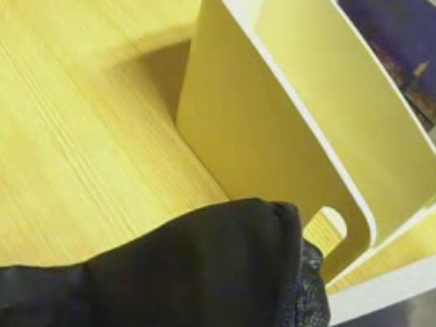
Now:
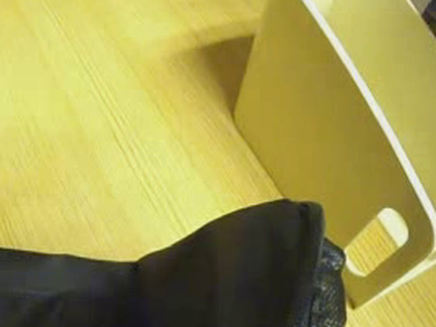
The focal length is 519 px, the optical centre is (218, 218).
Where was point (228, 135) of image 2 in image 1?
[171, 142]
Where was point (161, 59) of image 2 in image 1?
[101, 71]
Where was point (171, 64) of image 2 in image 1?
[111, 75]
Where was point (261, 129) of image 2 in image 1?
[201, 134]
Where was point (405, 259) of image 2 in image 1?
[348, 252]
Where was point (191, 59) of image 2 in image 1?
[130, 69]
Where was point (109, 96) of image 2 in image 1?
[52, 112]
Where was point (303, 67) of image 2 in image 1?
[236, 73]
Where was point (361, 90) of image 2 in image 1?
[290, 96]
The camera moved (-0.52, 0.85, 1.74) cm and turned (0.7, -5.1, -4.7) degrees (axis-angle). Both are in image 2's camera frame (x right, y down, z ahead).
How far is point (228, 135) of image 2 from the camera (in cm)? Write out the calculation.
Match in image 1: (171, 142)
Lens distortion: too large to triangulate
Estimated depth ~ 44.4 cm
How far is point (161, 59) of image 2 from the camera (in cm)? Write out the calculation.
Match in image 1: (101, 71)
Lens distortion: too large to triangulate
Estimated depth ~ 47.9 cm
